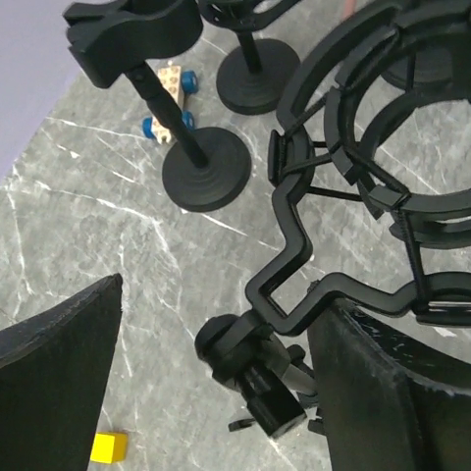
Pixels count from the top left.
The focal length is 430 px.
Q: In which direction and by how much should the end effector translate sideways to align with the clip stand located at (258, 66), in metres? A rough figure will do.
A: From here, 0.04 metres to the right.
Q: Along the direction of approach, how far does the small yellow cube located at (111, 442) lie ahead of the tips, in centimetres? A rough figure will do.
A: I'd say 2 centimetres.
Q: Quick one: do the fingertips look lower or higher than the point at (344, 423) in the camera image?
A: The fingertips are higher in the camera image.
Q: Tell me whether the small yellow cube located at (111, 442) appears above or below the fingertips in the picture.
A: The small yellow cube located at (111, 442) appears below the fingertips in the picture.
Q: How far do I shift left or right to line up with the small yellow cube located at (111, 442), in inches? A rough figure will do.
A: 4 inches to the left or so.
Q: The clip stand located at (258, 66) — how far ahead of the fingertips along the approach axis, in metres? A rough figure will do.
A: The clip stand located at (258, 66) is 0.41 metres ahead.
